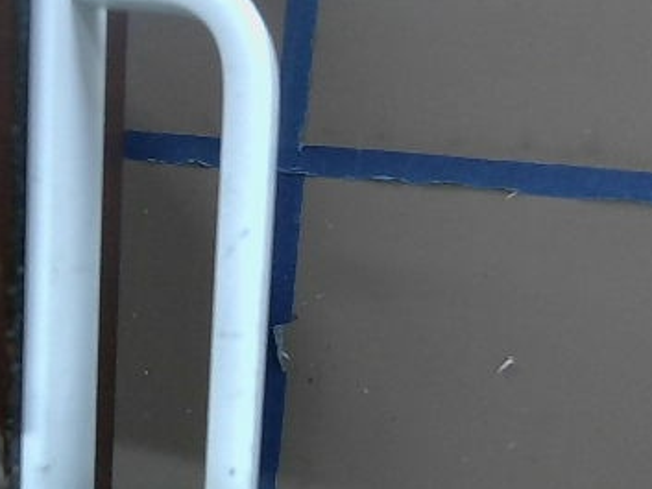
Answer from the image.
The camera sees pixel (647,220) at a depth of 0.265 m.
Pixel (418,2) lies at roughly 0.267 m from the camera.
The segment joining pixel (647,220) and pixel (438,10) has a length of 0.089 m.
